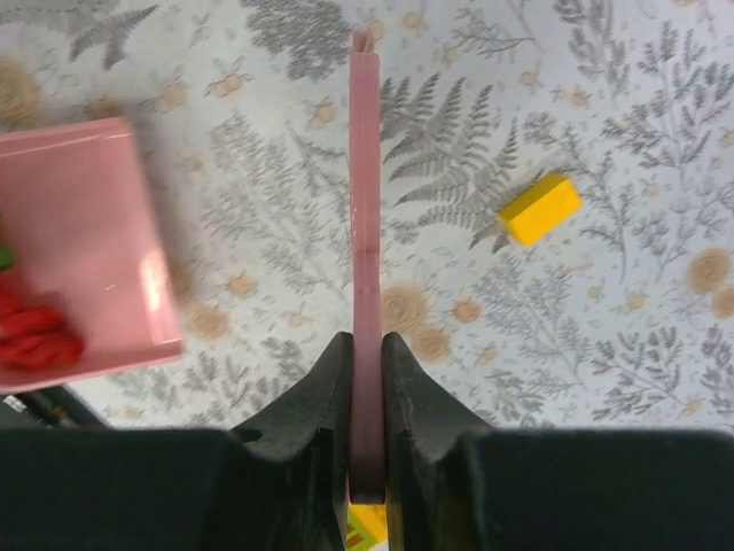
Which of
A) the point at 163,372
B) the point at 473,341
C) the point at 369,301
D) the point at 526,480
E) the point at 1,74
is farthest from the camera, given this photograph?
the point at 473,341

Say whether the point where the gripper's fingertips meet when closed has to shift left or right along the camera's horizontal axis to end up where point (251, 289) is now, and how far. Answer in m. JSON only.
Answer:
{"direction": "left", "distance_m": 0.084}

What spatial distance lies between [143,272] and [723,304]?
18.35 inches

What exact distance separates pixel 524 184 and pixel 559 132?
0.139ft

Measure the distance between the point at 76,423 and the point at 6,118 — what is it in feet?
0.739

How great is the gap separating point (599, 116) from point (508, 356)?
0.195 meters

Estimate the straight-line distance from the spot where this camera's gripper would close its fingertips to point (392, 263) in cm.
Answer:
22.1

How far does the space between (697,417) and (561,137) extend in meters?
0.311

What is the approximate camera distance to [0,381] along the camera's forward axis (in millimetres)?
287

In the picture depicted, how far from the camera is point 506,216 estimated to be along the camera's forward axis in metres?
0.355

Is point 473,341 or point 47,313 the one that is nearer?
point 47,313

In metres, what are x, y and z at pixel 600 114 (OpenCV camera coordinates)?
(0.166, -0.115, 0.352)

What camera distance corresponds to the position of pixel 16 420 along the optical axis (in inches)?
14.49

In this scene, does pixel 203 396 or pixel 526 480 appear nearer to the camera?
pixel 526 480

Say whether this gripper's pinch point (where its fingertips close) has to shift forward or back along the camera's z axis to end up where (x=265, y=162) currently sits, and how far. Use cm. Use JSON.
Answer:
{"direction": "forward", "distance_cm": 18.2}

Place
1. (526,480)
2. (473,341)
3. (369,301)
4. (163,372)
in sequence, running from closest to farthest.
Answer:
(526,480), (369,301), (163,372), (473,341)

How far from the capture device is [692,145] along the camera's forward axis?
1.211 ft

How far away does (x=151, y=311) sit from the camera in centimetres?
33.5

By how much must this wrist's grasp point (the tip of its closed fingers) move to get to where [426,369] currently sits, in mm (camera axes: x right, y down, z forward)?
(48, 56, 254)

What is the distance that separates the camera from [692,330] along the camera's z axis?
42.7 cm

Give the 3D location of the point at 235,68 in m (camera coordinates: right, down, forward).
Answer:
(-0.082, -0.129, 0.310)

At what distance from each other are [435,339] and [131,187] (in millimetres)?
243

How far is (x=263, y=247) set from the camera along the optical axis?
350 millimetres

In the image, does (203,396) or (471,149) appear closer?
(471,149)

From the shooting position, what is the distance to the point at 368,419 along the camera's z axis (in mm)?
115

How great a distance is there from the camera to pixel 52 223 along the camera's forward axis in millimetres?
305

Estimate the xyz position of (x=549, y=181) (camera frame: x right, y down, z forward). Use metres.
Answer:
(0.130, -0.066, 0.351)
